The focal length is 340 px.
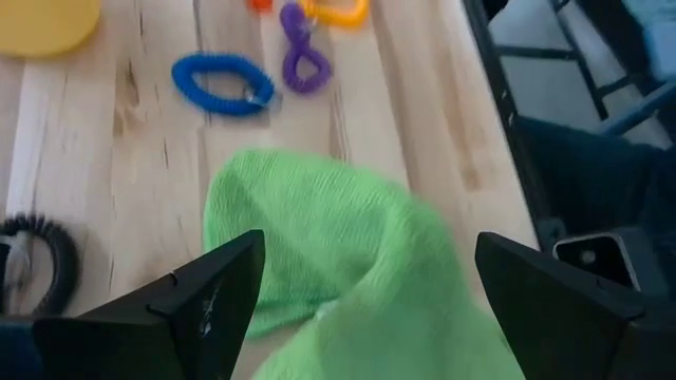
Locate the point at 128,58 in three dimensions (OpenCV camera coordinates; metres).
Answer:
(-0.128, -0.082, 0.205)

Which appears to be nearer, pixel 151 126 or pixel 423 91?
pixel 151 126

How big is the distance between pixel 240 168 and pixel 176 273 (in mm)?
100

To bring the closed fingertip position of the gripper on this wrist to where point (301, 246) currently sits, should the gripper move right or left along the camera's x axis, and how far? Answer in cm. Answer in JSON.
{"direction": "left", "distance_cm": 2.7}

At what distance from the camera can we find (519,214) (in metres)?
0.249

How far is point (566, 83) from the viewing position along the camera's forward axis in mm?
1670

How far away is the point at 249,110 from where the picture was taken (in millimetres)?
212

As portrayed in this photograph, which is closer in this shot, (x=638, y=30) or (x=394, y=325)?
(x=394, y=325)

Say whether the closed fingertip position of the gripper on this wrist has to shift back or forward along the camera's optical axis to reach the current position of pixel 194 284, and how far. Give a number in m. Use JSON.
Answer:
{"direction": "back", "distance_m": 0.040}

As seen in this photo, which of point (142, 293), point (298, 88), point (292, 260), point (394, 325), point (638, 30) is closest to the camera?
point (142, 293)

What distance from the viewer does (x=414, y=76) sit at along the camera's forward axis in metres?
0.263

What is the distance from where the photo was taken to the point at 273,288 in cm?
17.7

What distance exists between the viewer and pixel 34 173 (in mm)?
173

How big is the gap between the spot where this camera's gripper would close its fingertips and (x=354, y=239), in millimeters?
19

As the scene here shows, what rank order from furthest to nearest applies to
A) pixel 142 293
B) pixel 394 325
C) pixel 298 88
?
1. pixel 298 88
2. pixel 394 325
3. pixel 142 293

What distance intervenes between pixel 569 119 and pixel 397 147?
173.4cm

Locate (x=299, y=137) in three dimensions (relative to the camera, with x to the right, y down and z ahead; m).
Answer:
(-0.026, -0.036, 0.220)

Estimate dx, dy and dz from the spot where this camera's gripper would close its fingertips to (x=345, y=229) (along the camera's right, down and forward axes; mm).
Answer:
(-8, -5, 21)

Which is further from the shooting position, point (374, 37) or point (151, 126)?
point (374, 37)

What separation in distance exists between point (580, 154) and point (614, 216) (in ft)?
0.367

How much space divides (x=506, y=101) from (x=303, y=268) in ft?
0.739

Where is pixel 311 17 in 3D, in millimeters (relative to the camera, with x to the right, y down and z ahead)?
(-21, -129, 250)

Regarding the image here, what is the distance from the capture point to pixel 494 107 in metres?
0.277

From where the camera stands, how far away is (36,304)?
0.156 meters

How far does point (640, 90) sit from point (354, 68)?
7.046ft

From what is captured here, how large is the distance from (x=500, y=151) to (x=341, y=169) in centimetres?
17.7

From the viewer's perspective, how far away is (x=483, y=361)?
0.144 meters
